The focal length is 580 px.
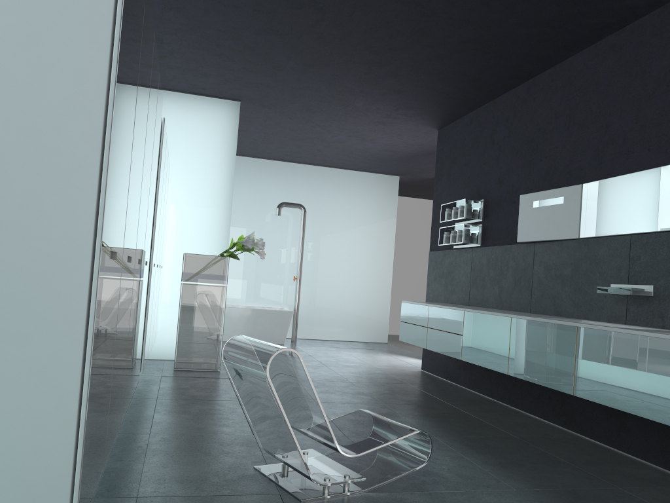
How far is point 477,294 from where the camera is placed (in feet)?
24.6

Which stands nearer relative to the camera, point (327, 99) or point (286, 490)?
point (286, 490)

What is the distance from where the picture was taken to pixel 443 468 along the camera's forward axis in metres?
4.11

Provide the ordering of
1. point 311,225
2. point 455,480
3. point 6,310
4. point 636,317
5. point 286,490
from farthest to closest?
point 311,225, point 636,317, point 455,480, point 286,490, point 6,310

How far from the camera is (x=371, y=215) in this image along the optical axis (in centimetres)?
1294

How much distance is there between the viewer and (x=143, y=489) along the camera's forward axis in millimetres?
3296

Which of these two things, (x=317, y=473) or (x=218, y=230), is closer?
(x=317, y=473)

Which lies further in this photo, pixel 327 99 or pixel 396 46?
pixel 327 99

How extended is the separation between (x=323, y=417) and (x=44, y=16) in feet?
7.94

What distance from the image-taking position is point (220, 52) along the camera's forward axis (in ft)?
21.8

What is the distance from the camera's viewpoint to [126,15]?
6.51 feet

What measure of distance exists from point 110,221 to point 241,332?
9164mm

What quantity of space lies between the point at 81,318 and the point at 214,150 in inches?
267

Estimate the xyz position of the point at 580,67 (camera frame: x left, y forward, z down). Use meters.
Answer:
(-2.49, 5.89, -1.99)

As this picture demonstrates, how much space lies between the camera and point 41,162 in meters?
1.81

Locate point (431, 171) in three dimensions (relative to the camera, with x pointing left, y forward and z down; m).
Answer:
(-2.06, 12.37, -1.98)

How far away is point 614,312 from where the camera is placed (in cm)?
513

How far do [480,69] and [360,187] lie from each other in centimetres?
642

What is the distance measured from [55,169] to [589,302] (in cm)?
492

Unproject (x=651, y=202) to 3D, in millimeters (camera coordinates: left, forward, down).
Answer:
(-2614, 4794, -513)

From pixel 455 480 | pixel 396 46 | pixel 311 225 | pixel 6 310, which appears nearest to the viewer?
pixel 6 310

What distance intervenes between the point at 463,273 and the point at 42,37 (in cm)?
673

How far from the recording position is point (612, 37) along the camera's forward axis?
5.46m
